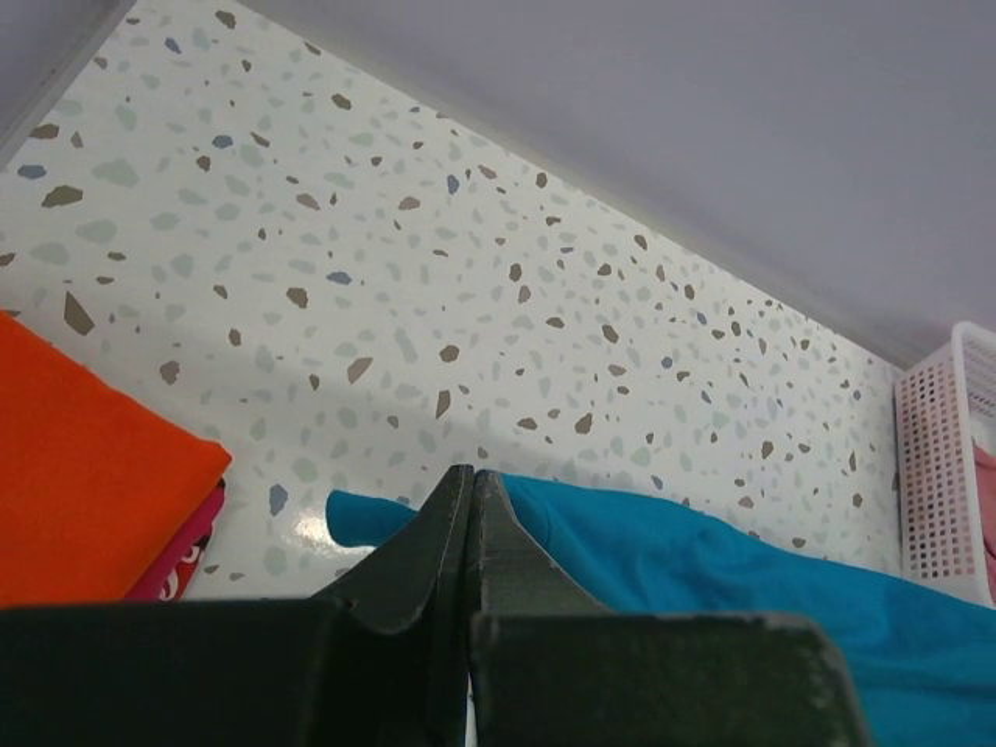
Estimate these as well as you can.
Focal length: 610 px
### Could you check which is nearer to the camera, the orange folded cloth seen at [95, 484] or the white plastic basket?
The orange folded cloth

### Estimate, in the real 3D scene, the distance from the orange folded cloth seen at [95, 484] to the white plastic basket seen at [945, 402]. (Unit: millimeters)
798 millimeters

